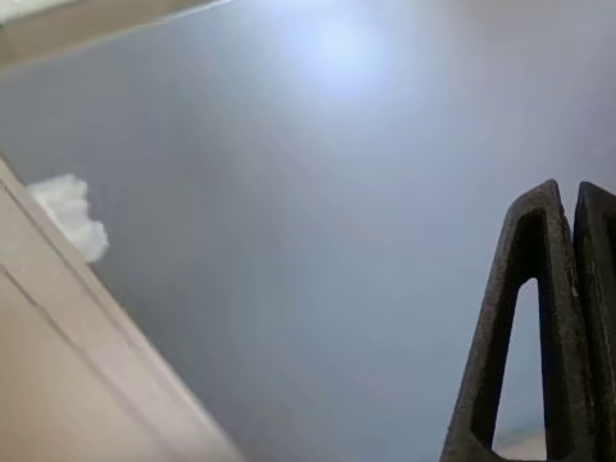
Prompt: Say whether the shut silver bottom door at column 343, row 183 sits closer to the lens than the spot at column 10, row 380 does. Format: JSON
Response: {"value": true}

